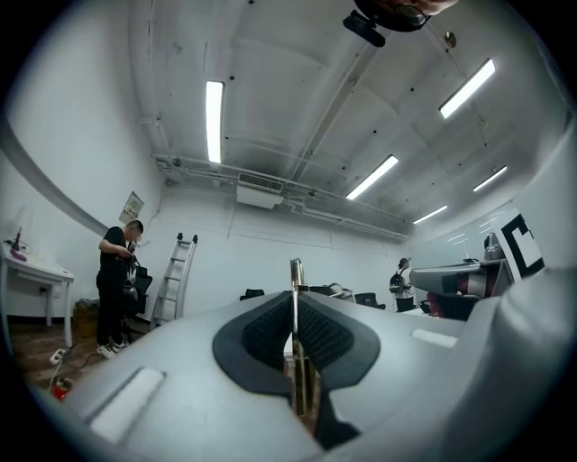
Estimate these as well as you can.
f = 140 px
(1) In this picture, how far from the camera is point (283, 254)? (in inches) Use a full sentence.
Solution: The distance from the camera to point (283, 254) is 455.2 in.
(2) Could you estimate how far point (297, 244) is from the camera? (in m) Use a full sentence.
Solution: The z-distance from the camera to point (297, 244) is 12.431 m.
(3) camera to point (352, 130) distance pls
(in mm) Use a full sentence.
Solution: In camera coordinates, point (352, 130) has a depth of 7711 mm.
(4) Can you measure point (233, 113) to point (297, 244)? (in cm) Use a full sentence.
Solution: The actual distance between point (233, 113) and point (297, 244) is close to 1103.1 cm.
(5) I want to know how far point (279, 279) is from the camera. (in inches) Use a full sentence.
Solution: The range from the camera to point (279, 279) is 417.7 in.
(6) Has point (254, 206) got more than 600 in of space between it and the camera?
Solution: No
